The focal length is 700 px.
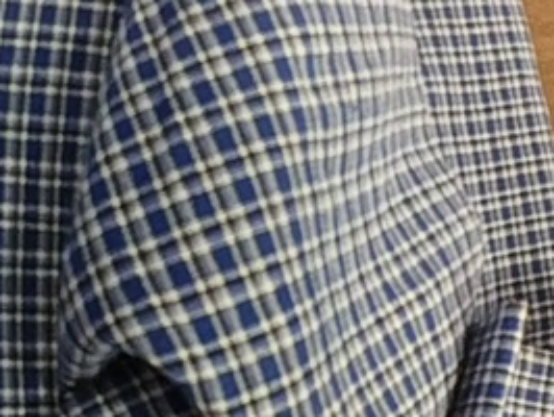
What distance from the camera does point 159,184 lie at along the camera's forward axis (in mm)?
109

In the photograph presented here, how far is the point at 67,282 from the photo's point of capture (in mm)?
108

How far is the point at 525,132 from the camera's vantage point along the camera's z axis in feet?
0.698

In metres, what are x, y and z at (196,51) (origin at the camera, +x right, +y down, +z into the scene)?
(-0.013, -0.027, 0.117)

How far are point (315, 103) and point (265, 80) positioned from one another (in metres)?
0.010

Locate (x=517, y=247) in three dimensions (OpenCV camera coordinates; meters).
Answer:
(0.075, 0.011, 0.210)

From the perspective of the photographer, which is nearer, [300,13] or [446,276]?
[300,13]

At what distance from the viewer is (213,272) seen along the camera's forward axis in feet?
0.346

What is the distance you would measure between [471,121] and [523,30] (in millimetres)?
39

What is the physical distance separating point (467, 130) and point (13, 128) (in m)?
0.136

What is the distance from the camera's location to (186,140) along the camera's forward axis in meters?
0.111

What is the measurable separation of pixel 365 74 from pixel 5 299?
8.2 cm

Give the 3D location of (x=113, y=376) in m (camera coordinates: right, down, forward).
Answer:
(-0.028, 0.029, 0.114)

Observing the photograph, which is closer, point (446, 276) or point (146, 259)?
point (146, 259)

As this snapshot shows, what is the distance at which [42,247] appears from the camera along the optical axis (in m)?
0.129

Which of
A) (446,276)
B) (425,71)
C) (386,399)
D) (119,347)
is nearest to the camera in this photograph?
(119,347)

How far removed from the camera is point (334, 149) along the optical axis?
0.125m

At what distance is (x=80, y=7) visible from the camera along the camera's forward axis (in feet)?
0.437

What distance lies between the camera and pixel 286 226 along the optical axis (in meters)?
0.114

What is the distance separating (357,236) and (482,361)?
0.152 feet

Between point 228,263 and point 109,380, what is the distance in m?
0.030

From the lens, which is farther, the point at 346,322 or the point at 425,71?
the point at 425,71

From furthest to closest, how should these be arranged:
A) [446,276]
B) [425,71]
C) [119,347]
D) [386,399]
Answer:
1. [425,71]
2. [446,276]
3. [386,399]
4. [119,347]
